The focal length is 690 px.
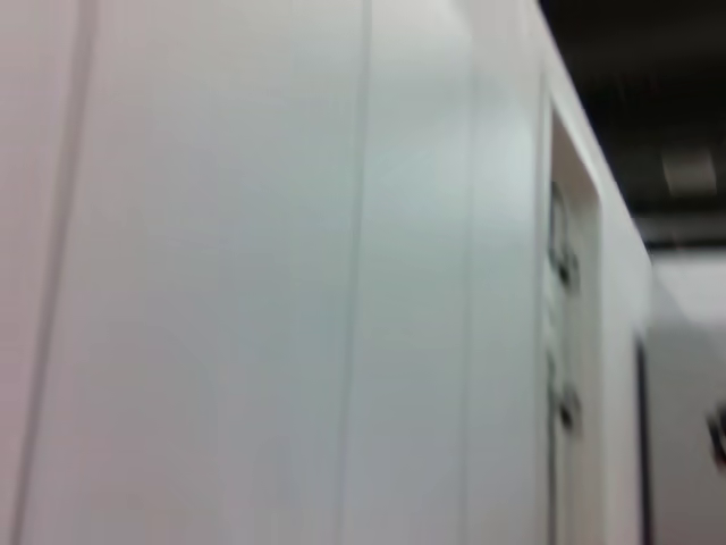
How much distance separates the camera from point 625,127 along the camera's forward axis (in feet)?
10.676

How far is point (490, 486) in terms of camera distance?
1.231 meters

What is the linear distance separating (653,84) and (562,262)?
62.71 inches

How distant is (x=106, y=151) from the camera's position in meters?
0.477

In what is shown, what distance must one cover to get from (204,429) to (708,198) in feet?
10.622

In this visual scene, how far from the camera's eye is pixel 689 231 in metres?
3.360

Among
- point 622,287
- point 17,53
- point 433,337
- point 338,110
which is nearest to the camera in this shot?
point 17,53

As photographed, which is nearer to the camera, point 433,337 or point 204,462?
point 204,462

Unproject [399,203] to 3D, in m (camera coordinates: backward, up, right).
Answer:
(-0.914, 0.095, 0.059)

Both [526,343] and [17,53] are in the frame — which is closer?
[17,53]

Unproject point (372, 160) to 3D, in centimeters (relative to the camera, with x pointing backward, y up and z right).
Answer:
(-84.8, 14.1, 2.1)

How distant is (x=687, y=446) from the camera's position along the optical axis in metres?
2.491

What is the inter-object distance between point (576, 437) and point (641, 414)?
0.730 metres

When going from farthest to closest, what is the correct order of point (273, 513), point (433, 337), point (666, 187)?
1. point (666, 187)
2. point (433, 337)
3. point (273, 513)

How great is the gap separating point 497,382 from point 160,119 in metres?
0.917

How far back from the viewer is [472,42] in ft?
3.861

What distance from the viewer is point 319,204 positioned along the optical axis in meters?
0.733

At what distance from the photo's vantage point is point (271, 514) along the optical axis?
646 millimetres

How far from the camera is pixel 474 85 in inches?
46.71

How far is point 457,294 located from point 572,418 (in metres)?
1.051

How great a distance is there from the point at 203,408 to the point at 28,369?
168 mm

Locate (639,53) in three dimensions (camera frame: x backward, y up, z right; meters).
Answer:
(-3.016, 0.958, 1.225)

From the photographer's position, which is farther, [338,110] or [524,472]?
[524,472]
